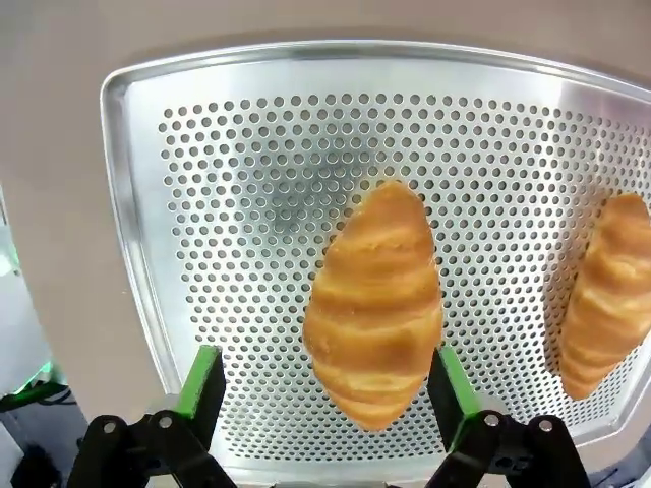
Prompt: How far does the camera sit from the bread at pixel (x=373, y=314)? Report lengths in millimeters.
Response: It's roughly 159mm from the lens.

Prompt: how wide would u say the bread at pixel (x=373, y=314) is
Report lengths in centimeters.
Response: Probably around 6.5cm.

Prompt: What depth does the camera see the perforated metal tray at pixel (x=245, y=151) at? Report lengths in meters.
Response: It's 0.174m away.

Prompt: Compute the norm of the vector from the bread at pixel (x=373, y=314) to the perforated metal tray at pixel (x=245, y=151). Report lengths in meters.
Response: Estimated: 0.098m.

